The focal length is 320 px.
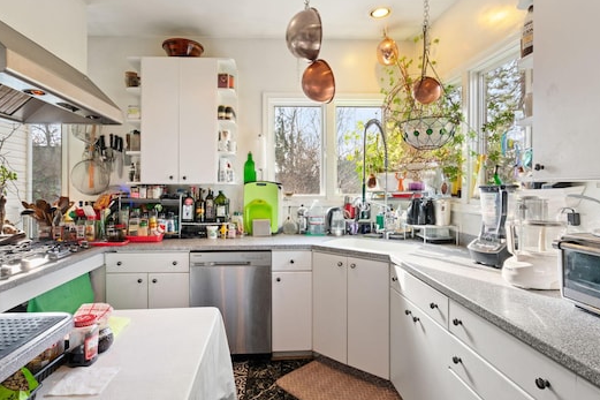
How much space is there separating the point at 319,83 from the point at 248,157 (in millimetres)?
1009

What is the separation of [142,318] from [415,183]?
2228mm

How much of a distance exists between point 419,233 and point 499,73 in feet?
4.20

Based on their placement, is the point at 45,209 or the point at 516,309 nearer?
the point at 516,309

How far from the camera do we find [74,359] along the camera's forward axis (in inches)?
34.7

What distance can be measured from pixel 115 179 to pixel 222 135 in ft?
3.69

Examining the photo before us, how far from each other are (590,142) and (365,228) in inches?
74.3

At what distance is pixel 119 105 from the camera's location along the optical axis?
2.90 meters

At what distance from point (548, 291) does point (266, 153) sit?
2.31 meters

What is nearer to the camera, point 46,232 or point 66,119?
point 66,119

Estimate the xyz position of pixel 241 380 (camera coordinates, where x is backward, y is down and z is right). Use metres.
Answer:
(-2.25, 1.24, -0.41)

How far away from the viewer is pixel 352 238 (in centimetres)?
277

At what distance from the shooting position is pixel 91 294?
7.39 ft

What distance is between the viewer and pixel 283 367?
2444 mm

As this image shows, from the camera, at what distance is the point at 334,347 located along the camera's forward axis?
2.37 meters

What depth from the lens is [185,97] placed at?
2.65 meters

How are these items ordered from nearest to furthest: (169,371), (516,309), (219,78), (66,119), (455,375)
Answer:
(169,371), (516,309), (455,375), (66,119), (219,78)

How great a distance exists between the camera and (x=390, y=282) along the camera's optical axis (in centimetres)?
211

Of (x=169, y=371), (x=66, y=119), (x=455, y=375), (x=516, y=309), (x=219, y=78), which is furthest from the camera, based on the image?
(x=219, y=78)

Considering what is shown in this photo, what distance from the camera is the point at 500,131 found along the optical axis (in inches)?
83.2

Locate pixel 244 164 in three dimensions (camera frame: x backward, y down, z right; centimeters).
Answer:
(-306, -35, -55)

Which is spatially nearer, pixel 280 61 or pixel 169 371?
pixel 169 371

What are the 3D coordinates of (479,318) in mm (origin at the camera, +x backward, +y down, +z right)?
(-1234, 433, 658)
